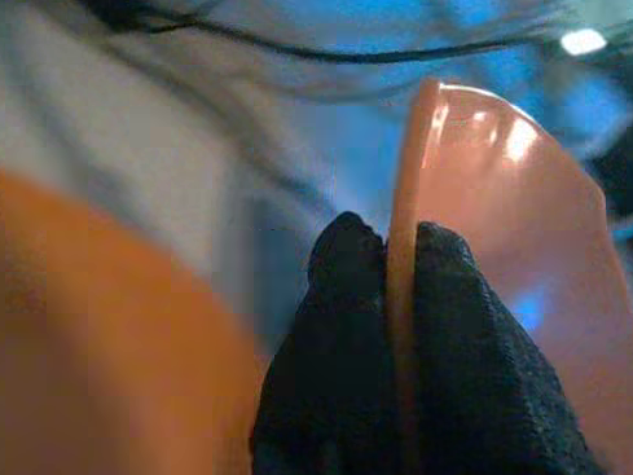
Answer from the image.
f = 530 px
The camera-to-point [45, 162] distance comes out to 222 mm.
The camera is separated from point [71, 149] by 242 mm.
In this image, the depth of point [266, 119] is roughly 432 mm.
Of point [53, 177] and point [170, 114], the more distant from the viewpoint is point [170, 114].
